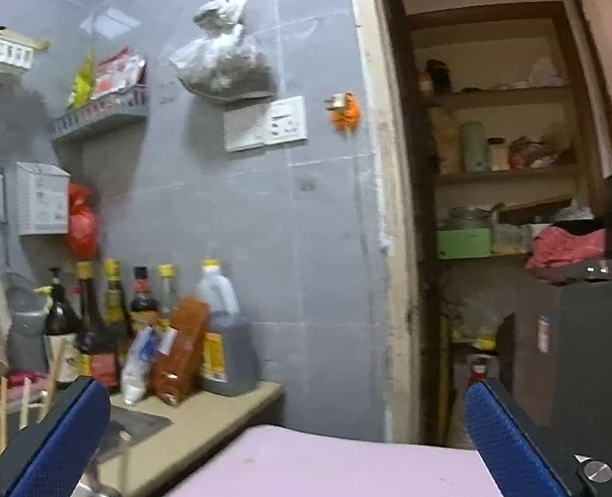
How far from the camera would you say the spot at x=13, y=17 is in inches? Round it. Answer: roughly 29 in
I want to know how far the spot at x=441, y=162 is from the camera. I need it in inches. Round it. Answer: roughly 75 in
I need to know: is the spot at x=288, y=123 over 74 in from the camera? Answer: no
Who's closer to the camera, the spot at x=84, y=120 or the spot at x=604, y=119? Answer: the spot at x=84, y=120
What is the depth value of the spot at x=571, y=322 in inches? Round it. Answer: roughly 36 in
Measure the spot at x=288, y=123 to the spot at x=13, y=17, straight line. I need it in inches. Round it. Answer: roughly 30 in
